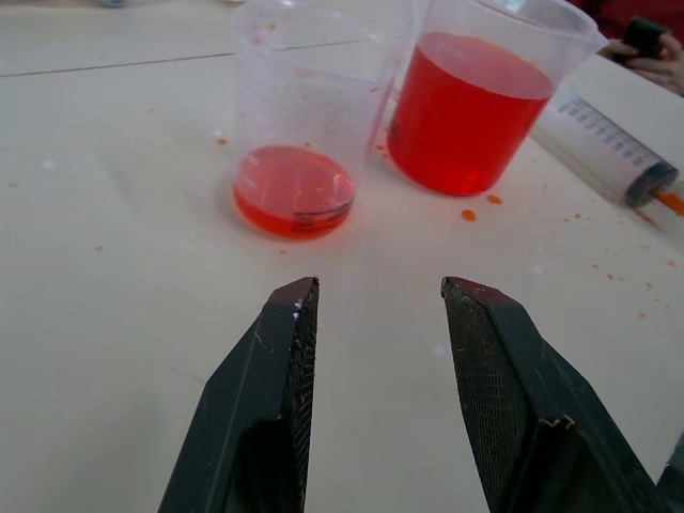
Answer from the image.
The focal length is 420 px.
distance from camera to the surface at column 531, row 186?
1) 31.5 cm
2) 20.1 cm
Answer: 1)
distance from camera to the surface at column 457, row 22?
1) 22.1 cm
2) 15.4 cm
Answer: 1)
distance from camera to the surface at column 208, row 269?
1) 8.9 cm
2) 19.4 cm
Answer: 2)
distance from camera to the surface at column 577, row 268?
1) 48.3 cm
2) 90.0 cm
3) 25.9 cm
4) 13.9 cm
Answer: 3)
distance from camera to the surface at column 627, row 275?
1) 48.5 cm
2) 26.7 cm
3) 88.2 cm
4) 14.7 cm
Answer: 2)
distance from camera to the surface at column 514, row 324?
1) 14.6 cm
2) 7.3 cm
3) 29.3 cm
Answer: 2)
